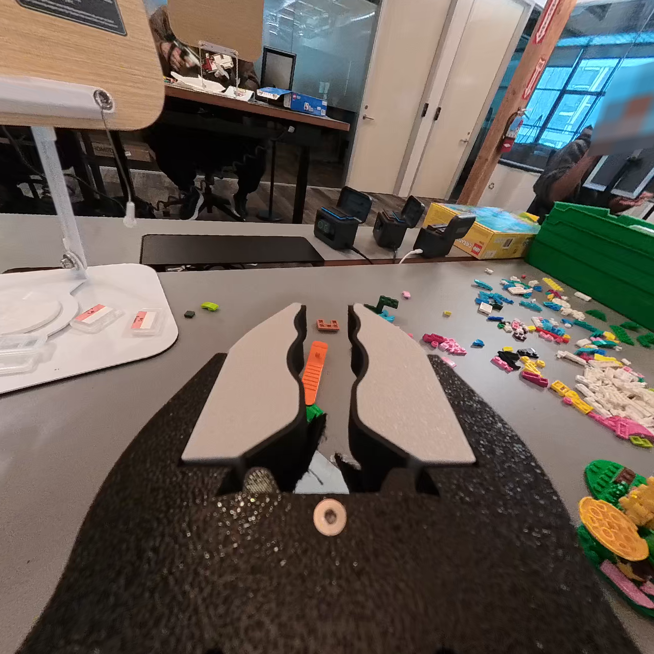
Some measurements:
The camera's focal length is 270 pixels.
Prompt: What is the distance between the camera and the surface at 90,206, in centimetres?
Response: 145.1 centimetres

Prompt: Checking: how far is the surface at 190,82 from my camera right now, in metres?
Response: 1.179 metres

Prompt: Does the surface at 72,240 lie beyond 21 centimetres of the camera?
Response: yes

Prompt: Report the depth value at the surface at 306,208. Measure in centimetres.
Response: 301.2 centimetres

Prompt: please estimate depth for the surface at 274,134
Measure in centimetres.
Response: 136.8 centimetres

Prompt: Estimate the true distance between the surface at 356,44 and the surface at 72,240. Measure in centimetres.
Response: 423.3 centimetres

